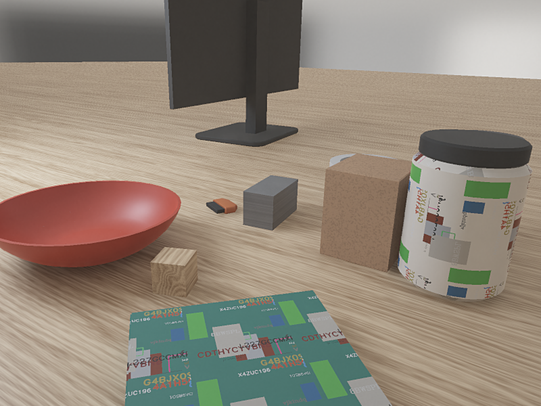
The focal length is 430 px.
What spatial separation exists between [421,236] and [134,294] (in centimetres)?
23.3

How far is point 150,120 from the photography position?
114.1 centimetres

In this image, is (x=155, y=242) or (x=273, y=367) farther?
(x=155, y=242)

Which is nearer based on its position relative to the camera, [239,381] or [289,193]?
[239,381]

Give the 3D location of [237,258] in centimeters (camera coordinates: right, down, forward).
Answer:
(-3.1, 5.2, 40.1)

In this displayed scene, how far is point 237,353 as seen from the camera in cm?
24.7

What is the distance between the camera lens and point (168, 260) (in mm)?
334

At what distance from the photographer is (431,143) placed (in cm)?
32.3

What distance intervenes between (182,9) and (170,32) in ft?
0.169

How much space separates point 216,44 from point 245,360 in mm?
687

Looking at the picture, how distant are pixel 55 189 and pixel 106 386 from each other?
278mm

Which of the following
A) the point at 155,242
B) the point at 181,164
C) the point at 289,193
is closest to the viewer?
the point at 155,242

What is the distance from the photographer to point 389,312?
0.324 metres

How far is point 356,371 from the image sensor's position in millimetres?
235

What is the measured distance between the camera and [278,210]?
47.3 centimetres

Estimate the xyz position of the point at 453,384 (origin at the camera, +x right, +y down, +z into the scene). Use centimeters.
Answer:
(10.9, 10.8, 25.5)

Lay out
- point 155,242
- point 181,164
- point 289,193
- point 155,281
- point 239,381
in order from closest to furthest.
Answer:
point 239,381 < point 155,281 < point 155,242 < point 289,193 < point 181,164

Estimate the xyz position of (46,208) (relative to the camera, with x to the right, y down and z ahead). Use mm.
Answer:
(-233, 5, 445)

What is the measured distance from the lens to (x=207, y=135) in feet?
2.998

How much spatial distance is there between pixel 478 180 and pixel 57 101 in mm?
1520

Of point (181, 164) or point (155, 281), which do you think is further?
point (181, 164)

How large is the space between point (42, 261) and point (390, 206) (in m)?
0.288

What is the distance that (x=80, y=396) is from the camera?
0.239 m
